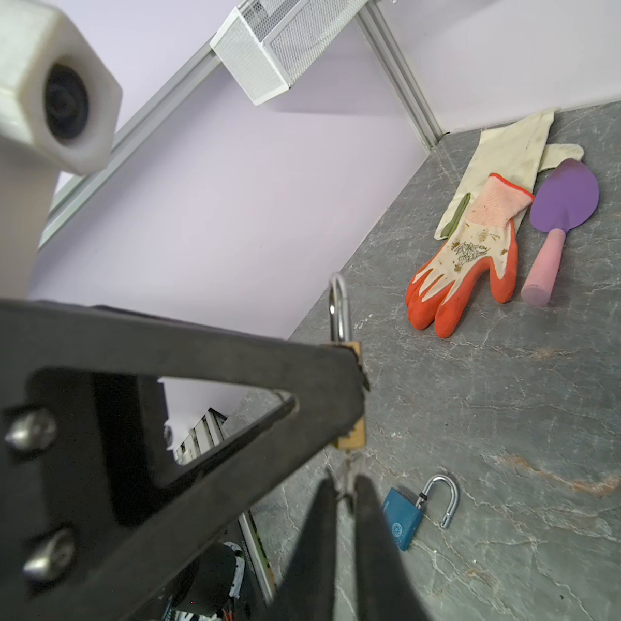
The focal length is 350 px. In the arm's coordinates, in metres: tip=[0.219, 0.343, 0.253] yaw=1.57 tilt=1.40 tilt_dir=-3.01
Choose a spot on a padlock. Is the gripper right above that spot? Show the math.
Padlock: pixel (405, 514)
Spot straight below the gripper: (340, 497)
Gap right in the image ≈ -0.104 m, ignoring height (the point only appears right of the landing spot because of the viewpoint)
Gap up in the image ≈ 0.088 m, ignoring height (the point only appears below the landing spot because of the viewpoint)
Image right, in the arm's axes = (cos(yaw), sin(yaw)) = (cos(1.57), sin(1.57)) = (0.001, 1.000)
Image up, in the arm's axes = (-sin(yaw), cos(yaw)) = (-1.000, 0.001)
Move = gap right * image right + gap up * image up = -0.104 * (0.001, 1.000) + 0.088 * (-1.000, 0.001) = (-0.088, -0.104) m
Target = tip + move = (0.219, 0.343) + (-0.088, -0.104) = (0.131, 0.239) m
Length of the move = sqrt((-0.088)^2 + (-0.104)^2) = 0.136 m
Lined up (within 0.02 m)? 0.136 >= 0.02, so no
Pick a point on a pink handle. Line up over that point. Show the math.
Pink handle: pixel (536, 292)
Spot straight below the gripper: (340, 497)
Gap right in the image ≈ 0.082 m
Gap up in the image ≈ 0.224 m
Image right, in the arm's axes = (cos(yaw), sin(yaw)) = (cos(1.57), sin(1.57)) = (0.001, 1.000)
Image up, in the arm's axes = (-sin(yaw), cos(yaw)) = (-1.000, 0.001)
Move = gap right * image right + gap up * image up = 0.082 * (0.001, 1.000) + 0.224 * (-1.000, 0.001) = (-0.224, 0.082) m
Target = tip + move = (0.219, 0.343) + (-0.224, 0.082) = (-0.005, 0.425) m
Length of the move = sqrt((-0.224)^2 + 0.082^2) = 0.239 m
Already lined up (within 0.02 m)? 0.239 >= 0.02, so no
